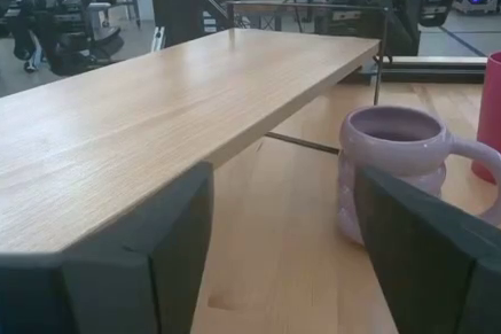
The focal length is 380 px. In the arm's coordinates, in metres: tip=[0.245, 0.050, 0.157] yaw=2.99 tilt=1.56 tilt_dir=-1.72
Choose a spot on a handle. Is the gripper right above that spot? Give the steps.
Handle: at (470, 149)
Where the gripper would land: (279, 268)
Offset right in the image ~ 0.163 m
Offset up in the image ~ 0.166 m
Image right, in the arm's axes = (cos(yaw), sin(yaw)) = (cos(2.99), sin(2.99)) = (-0.989, 0.151)
Image up, in the arm's axes = (-sin(yaw), cos(yaw)) = (-0.151, -0.989)
Move = offset right * image right + offset up * image up = 0.163 * (-0.989, 0.151) + 0.166 * (-0.151, -0.989) = (-0.186, -0.140) m
Goal = tip + move = (0.245, 0.050) + (-0.186, -0.140) = (0.059, -0.090) m
Length of the move = sqrt((-0.186)**2 + (-0.140)**2) = 0.233 m
Lined up (within 0.02 m)? 0.233 >= 0.02, so no
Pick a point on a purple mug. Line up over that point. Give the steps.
Purple mug: at (376, 146)
Where the gripper would land: (279, 268)
Offset right in the image ~ 0.088 m
Offset up in the image ~ 0.161 m
Image right, in the arm's axes = (cos(yaw), sin(yaw)) = (cos(2.99), sin(2.99)) = (-0.989, 0.151)
Image up, in the arm's axes = (-sin(yaw), cos(yaw)) = (-0.151, -0.989)
Move = offset right * image right + offset up * image up = 0.088 * (-0.989, 0.151) + 0.161 * (-0.151, -0.989) = (-0.111, -0.146) m
Goal = tip + move = (0.245, 0.050) + (-0.111, -0.146) = (0.134, -0.096) m
Length of the move = sqrt((-0.111)**2 + (-0.146)**2) = 0.183 m
Lined up to begin with (within 0.02 m)? 0.183 >= 0.02, so no
